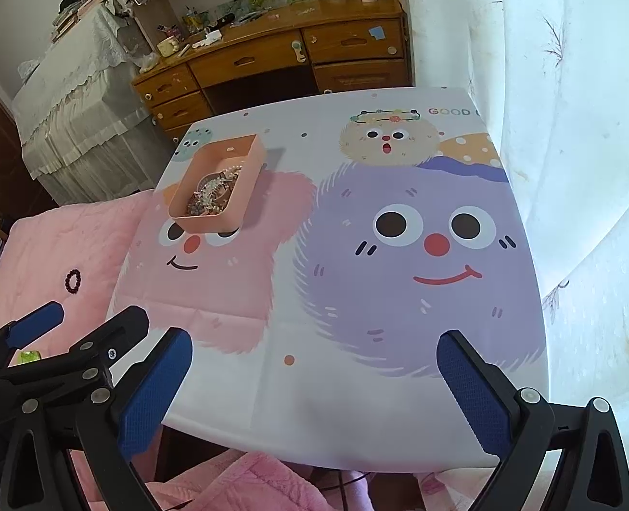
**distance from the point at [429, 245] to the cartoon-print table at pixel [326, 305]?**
15.1 centimetres

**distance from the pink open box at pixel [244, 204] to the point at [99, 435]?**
43.4 centimetres

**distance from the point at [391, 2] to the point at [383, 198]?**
94.6 centimetres

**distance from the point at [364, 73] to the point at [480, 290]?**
93.4 centimetres

